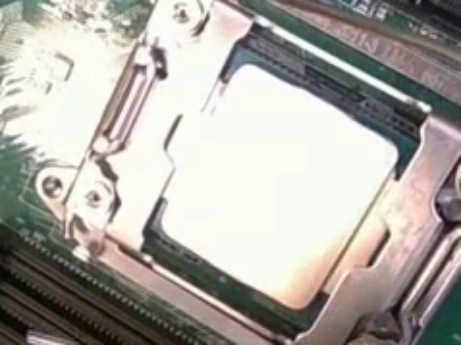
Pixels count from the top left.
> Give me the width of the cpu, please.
43 mm
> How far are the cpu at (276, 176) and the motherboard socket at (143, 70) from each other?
37 mm
